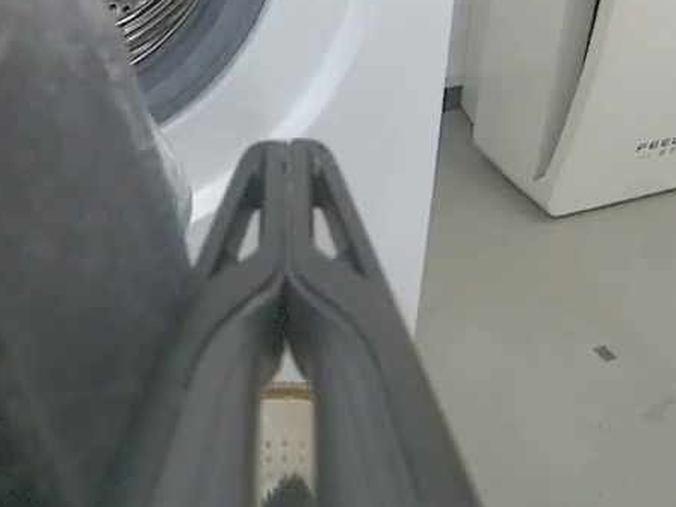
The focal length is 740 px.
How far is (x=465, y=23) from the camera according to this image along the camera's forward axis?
3.764ft

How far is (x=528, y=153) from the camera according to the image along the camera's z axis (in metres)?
1.010

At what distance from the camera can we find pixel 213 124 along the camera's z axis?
21.45 inches

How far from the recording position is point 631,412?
2.529ft

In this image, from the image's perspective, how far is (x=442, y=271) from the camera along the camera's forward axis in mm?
929

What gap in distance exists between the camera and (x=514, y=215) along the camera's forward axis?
1025mm

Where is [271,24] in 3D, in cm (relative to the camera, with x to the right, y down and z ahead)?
(-4.9, -16.3, 51.6)

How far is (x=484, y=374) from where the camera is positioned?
80.4cm

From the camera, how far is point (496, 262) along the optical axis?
3.106 ft

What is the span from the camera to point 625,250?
0.973 m

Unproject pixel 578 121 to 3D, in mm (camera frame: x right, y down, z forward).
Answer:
(293, -161, 909)

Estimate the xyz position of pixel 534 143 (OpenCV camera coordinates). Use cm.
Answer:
(25.9, -14.6, 98.9)
